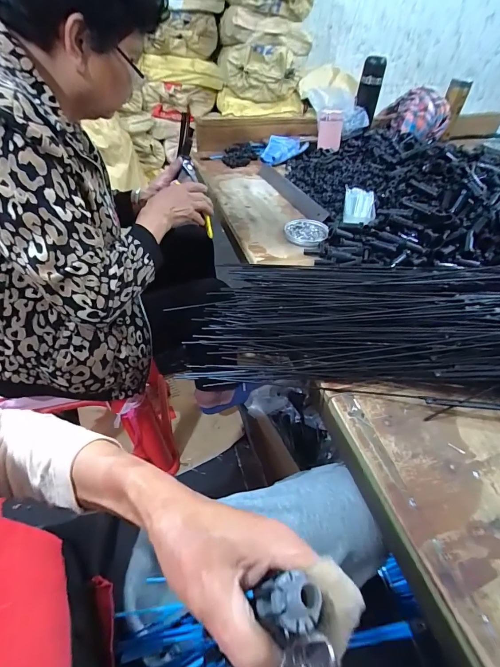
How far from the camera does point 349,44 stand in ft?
6.89

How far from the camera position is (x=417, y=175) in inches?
28.05

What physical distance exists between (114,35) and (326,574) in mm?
729

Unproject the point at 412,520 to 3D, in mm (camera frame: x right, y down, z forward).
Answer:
(151, 174, 314)

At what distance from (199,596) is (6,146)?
0.51 metres

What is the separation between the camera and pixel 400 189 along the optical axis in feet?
2.36

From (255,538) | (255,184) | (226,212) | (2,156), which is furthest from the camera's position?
(255,184)

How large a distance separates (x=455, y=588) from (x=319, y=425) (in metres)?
0.70

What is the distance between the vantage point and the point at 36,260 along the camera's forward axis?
0.46 meters

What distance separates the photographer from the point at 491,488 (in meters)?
0.34

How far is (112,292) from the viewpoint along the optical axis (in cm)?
52.6

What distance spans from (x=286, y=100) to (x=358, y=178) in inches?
52.11

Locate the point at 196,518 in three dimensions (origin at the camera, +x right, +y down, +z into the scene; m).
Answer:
(-0.033, 0.115, 0.210)

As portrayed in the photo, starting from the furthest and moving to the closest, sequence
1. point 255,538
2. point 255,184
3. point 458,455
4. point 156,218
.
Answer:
point 255,184 → point 156,218 → point 458,455 → point 255,538

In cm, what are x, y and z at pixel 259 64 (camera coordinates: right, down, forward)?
(4.9, -132.2, 165.5)

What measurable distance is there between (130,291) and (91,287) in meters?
0.07

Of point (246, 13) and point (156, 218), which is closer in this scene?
point (156, 218)

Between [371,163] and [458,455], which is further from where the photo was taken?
[371,163]

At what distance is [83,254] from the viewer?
1.645 ft

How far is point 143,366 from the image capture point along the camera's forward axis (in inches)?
28.32

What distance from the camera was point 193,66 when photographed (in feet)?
5.86

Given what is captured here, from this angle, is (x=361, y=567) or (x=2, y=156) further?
(x=2, y=156)

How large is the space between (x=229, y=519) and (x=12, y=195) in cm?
47.3
